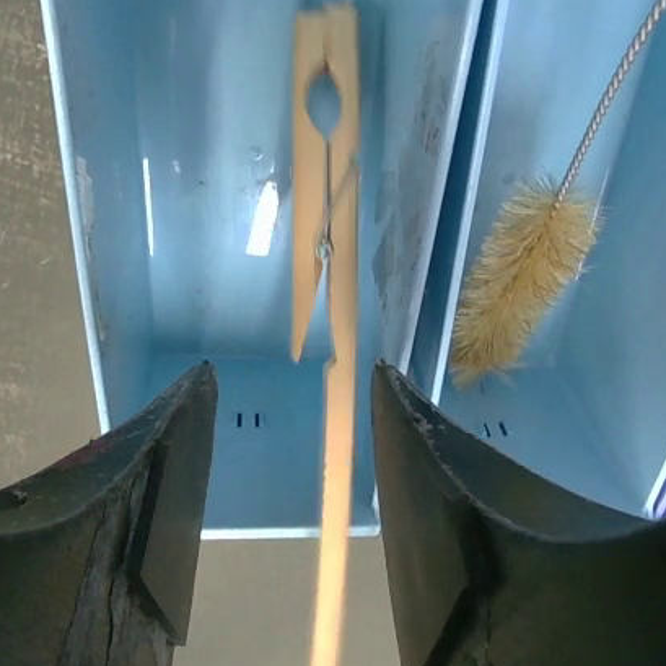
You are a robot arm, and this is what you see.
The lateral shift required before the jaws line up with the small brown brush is 6 cm right.
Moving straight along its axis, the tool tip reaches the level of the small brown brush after 4 cm.
